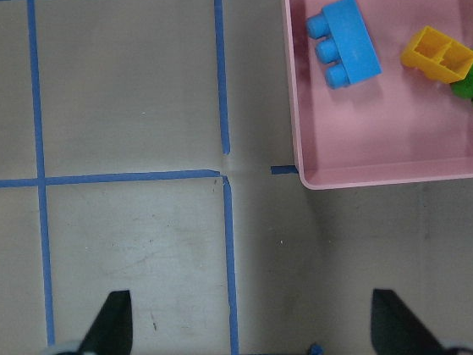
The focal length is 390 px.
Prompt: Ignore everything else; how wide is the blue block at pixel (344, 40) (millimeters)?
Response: Probably around 60 mm.

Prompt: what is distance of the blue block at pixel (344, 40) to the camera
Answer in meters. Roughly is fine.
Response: Around 0.45 m.

